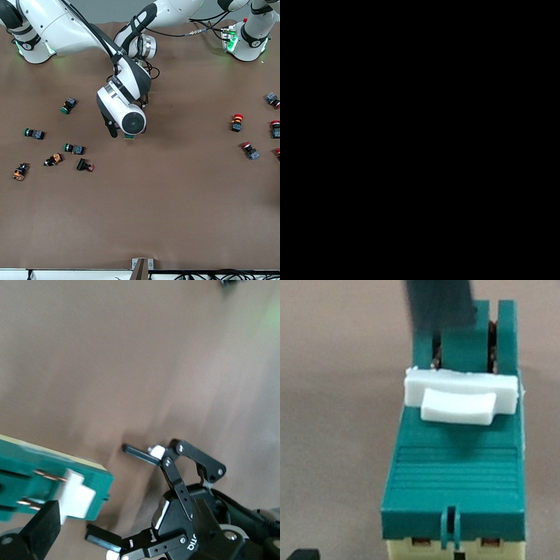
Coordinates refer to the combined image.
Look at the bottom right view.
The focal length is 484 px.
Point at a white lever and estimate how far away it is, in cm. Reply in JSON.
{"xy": [462, 397], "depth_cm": 16.5}
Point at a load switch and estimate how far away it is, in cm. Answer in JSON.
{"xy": [456, 474], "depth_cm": 15.2}
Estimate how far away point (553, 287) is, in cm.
32.9
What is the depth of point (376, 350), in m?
0.27
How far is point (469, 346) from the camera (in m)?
0.18
